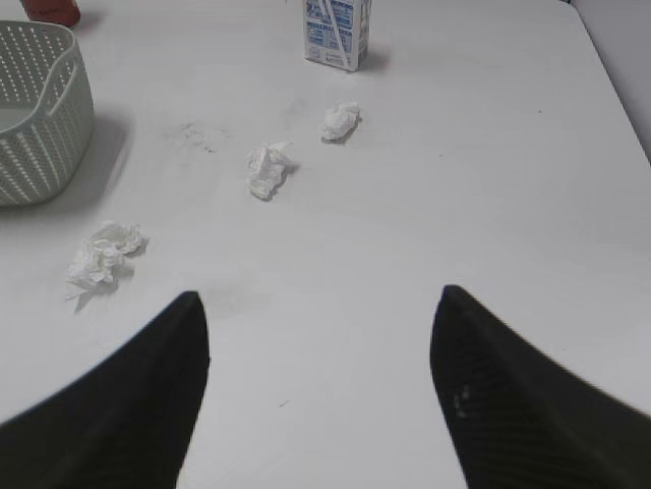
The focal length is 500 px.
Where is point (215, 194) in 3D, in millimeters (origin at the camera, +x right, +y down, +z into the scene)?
(-96, -27, 426)

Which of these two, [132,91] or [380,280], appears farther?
[132,91]

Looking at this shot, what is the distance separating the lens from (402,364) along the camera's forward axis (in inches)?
13.01

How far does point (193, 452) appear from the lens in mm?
296

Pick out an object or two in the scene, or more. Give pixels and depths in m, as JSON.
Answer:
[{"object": "blue-and-white milk carton", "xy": [336, 31], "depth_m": 0.489}]

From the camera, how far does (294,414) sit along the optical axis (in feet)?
1.019

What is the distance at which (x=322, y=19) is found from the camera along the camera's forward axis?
489 millimetres

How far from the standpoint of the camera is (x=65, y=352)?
0.336 meters

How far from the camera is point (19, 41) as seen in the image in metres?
0.428

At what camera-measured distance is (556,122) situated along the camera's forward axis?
0.472 metres

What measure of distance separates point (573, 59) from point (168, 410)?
1.855 feet

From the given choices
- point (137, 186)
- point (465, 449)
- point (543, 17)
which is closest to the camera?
point (465, 449)

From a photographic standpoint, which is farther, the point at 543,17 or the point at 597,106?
the point at 543,17

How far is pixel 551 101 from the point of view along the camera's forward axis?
1.610ft

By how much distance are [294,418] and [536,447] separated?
260 mm

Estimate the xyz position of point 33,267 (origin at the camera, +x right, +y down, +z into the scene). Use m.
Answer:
(-0.222, 0.031, 0.380)

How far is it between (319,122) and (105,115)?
0.211m

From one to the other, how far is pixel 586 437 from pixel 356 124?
1.415ft
